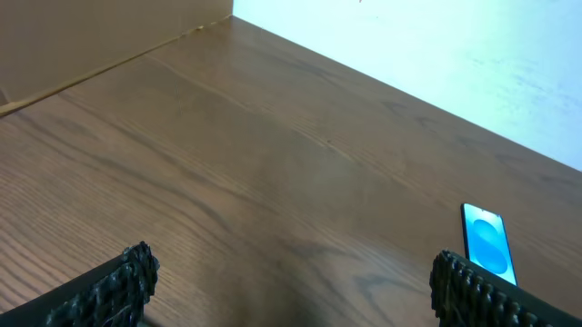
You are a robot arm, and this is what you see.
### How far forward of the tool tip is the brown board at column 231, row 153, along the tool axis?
0.388 m

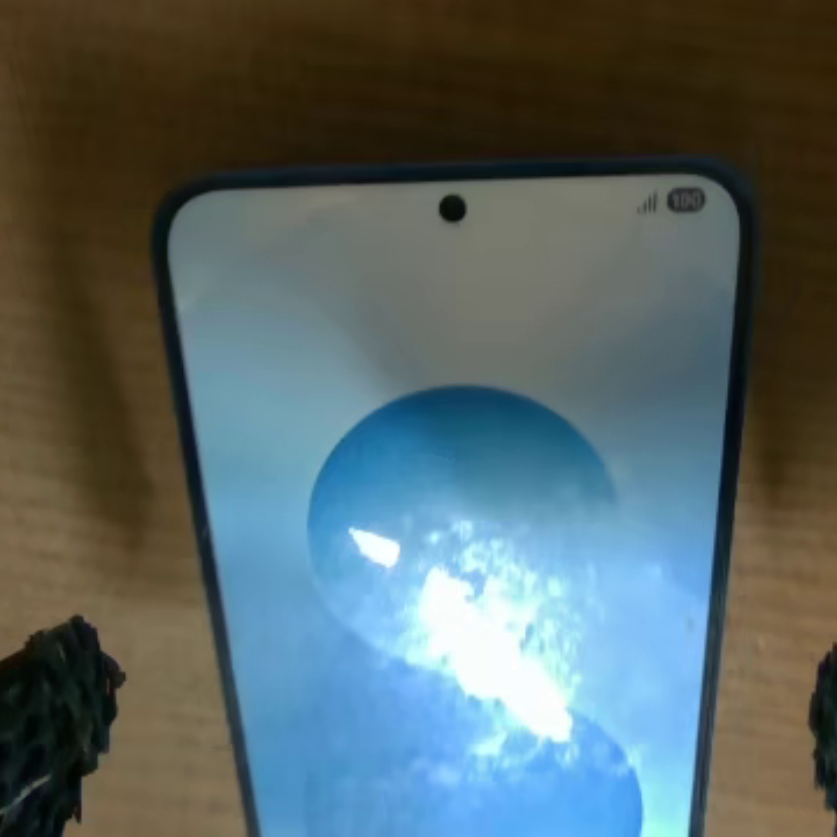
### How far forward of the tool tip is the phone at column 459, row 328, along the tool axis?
0.019 m

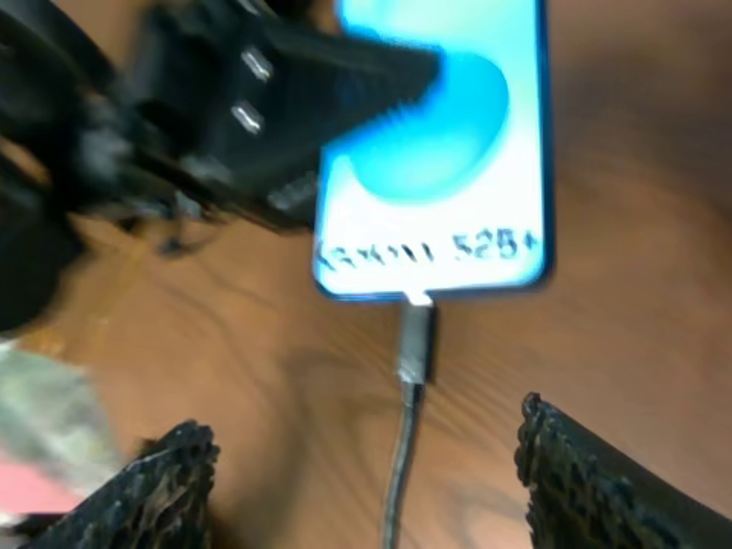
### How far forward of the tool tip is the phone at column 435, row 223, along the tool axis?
0.068 m

